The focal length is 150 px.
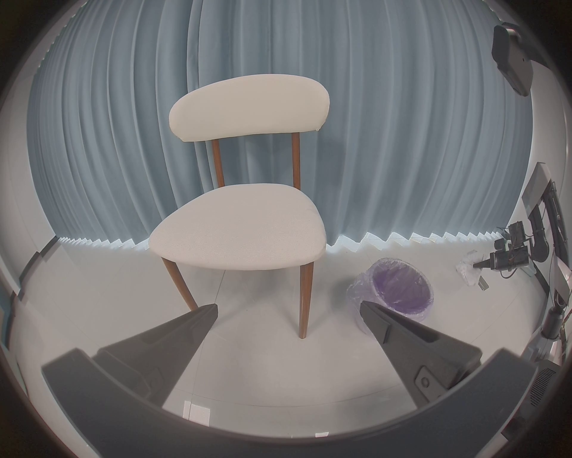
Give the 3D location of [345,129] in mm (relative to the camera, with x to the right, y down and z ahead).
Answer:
(236, -399, 529)

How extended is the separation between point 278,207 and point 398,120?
2.440 feet

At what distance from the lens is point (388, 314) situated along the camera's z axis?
6.6cm

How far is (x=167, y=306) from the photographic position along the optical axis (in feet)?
1.831

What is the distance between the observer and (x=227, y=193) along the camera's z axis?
0.457m

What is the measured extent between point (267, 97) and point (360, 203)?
25.86 inches

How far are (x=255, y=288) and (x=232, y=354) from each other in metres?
0.300

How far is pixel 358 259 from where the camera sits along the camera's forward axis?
0.818m

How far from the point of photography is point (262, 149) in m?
0.617

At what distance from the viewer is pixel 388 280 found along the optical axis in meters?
0.512

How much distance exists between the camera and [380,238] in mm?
907

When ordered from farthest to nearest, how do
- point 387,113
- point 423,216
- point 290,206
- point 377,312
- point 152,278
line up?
1. point 423,216
2. point 152,278
3. point 387,113
4. point 290,206
5. point 377,312

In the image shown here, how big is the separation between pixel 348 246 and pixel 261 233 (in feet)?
2.510

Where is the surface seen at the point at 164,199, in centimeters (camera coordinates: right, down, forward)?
(-66.4, -16.1, 69.7)

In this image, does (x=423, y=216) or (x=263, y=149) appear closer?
(x=263, y=149)

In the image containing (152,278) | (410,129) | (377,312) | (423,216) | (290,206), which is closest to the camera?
(377,312)

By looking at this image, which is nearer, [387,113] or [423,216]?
[387,113]

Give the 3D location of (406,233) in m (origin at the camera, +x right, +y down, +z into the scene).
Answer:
(0.822, 0.029, 0.887)

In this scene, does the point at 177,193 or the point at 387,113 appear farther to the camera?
the point at 177,193

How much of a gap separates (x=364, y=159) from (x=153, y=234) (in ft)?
2.767

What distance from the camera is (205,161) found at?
1.902 feet

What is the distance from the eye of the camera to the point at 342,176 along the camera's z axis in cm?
63.7

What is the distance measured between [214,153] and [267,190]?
267 millimetres
